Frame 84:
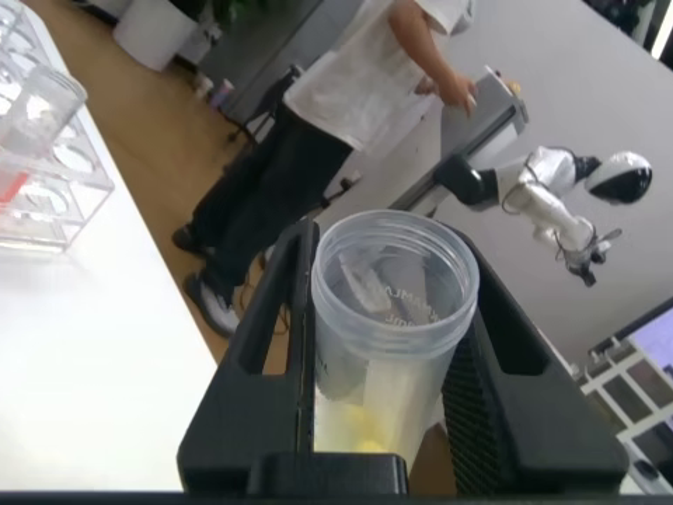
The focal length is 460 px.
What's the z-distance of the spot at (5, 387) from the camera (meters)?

0.25 meters

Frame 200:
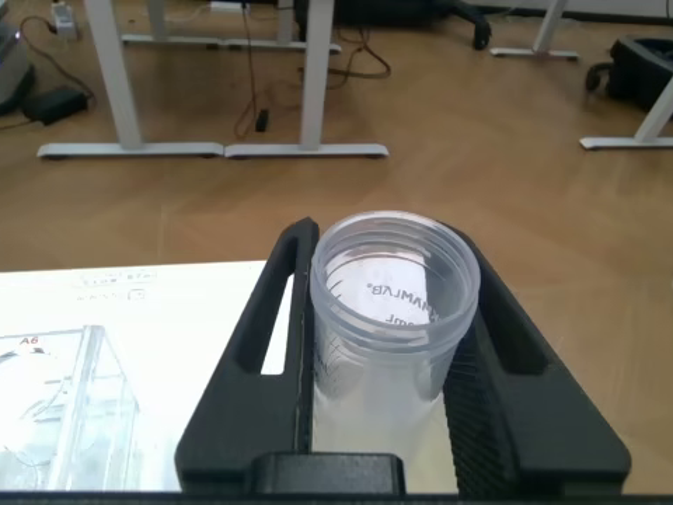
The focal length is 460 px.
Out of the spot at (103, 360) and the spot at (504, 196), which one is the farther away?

the spot at (504, 196)

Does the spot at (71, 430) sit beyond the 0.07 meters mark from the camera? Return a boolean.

true

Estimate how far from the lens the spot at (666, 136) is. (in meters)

2.09 meters

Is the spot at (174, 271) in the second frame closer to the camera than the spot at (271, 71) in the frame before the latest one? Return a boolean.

true

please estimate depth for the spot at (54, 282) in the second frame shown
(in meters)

0.28 meters

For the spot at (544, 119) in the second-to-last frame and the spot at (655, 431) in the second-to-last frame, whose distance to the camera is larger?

the spot at (544, 119) in the second-to-last frame

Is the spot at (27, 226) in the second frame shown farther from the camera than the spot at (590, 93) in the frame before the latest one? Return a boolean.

false

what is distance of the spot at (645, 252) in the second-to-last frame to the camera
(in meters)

2.61 meters

